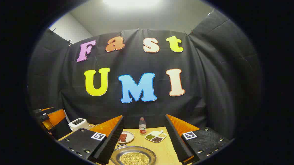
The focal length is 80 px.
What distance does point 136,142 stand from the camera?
450 millimetres

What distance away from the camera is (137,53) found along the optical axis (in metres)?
0.761

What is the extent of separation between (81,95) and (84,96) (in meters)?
0.048

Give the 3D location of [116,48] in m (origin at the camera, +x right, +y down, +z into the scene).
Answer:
(-0.328, -0.425, 0.749)

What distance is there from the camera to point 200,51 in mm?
713

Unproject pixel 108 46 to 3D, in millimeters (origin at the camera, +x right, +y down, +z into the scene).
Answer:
(-441, -469, 742)

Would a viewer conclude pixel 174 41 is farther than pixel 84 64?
Yes

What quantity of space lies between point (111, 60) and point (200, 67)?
966 mm

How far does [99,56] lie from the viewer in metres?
0.718

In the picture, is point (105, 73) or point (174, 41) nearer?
point (105, 73)

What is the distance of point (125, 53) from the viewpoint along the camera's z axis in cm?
75.2

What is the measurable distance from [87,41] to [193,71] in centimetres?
143.6

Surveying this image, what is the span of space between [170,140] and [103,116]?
0.689 metres

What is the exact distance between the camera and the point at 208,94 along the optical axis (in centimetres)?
61.2

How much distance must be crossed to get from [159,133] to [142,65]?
744 mm

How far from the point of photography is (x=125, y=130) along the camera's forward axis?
63.6cm

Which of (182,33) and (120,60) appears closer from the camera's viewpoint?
(120,60)

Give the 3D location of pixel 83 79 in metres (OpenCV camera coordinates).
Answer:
(-0.704, -0.047, 0.660)

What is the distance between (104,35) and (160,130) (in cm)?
143.4

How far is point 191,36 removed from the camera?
31.52 inches

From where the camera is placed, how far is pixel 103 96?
26.86 inches
